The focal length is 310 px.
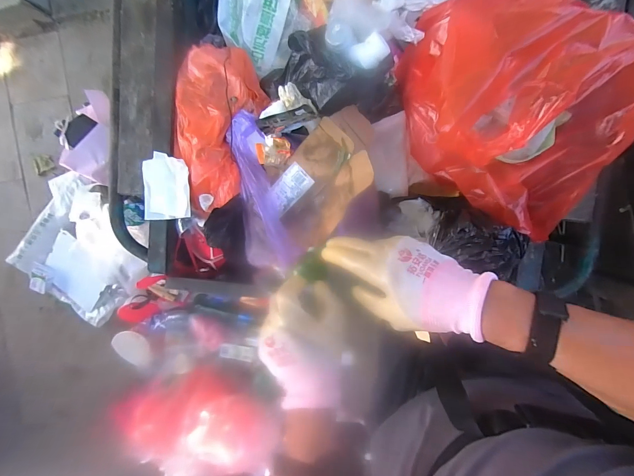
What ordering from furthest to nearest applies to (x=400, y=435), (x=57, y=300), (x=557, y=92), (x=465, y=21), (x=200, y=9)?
(x=57, y=300) > (x=200, y=9) > (x=400, y=435) > (x=465, y=21) > (x=557, y=92)

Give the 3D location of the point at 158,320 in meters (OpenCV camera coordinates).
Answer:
(-0.685, 0.352, 1.342)

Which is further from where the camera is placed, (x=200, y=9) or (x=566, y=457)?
(x=200, y=9)

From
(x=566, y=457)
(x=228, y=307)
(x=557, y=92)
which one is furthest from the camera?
(x=228, y=307)

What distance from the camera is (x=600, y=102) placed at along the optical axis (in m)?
0.445

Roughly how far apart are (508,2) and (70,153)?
49.58 inches

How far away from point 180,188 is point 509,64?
550 millimetres

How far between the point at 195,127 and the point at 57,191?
1.243 m

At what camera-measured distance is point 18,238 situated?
4.776 feet

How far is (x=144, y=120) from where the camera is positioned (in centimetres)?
58.3

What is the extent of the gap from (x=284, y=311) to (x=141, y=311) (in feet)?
4.039

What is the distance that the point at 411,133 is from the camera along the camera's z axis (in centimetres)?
53.2

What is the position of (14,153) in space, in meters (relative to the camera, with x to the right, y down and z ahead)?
(-1.423, -0.397, 1.427)

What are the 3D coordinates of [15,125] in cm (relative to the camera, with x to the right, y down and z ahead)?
(-138.0, -51.6, 138.8)

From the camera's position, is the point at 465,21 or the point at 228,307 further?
the point at 228,307

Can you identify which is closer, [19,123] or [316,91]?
[316,91]

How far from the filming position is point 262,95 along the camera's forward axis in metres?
0.584

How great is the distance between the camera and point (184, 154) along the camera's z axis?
0.579 meters

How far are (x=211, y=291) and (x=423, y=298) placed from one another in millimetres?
1090

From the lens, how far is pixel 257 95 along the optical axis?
0.581 m

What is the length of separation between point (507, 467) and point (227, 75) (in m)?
0.653

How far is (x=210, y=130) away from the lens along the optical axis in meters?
0.554

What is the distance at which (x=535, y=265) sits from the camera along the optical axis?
52.2 centimetres
